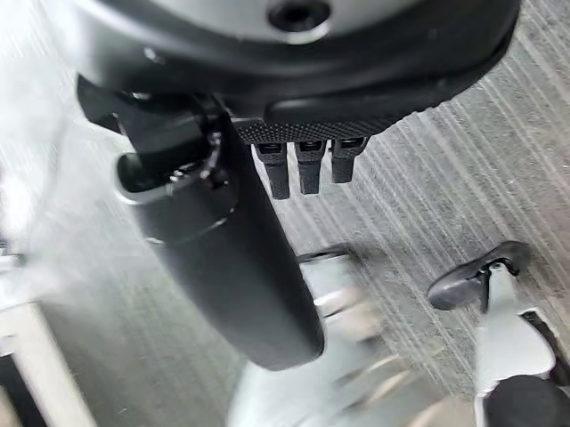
Of the pair the spot at pixel column 492, row 224 and the spot at pixel column 41, row 331, the one farther out is the spot at pixel column 41, row 331.
The distance from the camera to the spot at pixel column 33, row 177 is 104.1 cm.
When the spot at pixel column 548, row 23 and the spot at pixel column 137, row 335 are compared by distance to the camera, the closer is the spot at pixel column 548, row 23.
